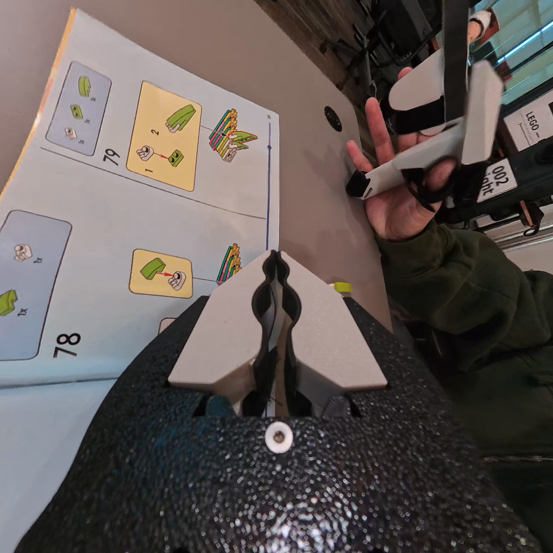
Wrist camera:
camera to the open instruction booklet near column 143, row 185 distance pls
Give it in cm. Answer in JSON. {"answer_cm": 12.4}
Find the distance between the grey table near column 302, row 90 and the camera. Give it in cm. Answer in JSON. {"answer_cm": 26.8}
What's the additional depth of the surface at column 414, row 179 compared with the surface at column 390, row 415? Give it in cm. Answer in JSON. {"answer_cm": 14.7}
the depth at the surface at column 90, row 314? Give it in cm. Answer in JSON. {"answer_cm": 8.8}
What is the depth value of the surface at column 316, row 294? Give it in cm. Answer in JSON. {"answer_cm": 9.7}
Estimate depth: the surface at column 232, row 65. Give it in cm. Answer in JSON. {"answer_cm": 19.9}
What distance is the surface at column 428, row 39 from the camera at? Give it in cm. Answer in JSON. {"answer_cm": 190.5}
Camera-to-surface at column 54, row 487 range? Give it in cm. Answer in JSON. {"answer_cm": 7.3}
